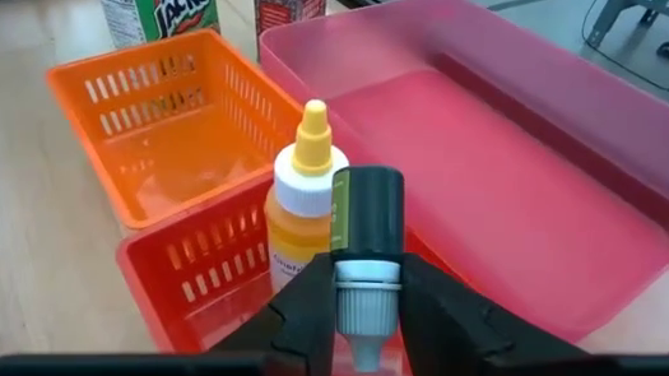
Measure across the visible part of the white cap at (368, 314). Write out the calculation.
Physical size ≈ 2.6 cm
Edge pixels: (368, 260), (368, 371)
Size in the image = 371 − 260 = 111 px
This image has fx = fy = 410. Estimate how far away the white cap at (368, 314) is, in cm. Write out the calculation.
Depth = focal length × physical size ÷ size in the image = 410 × 2.6 ÷ 111 = 9.6 cm
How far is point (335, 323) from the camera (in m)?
0.094
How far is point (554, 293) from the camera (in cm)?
22.8
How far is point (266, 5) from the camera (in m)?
0.331
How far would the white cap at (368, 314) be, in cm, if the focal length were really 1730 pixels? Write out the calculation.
Depth = focal length × physical size ÷ size in the image = 1730 × 2.6 ÷ 111 = 40.5 cm
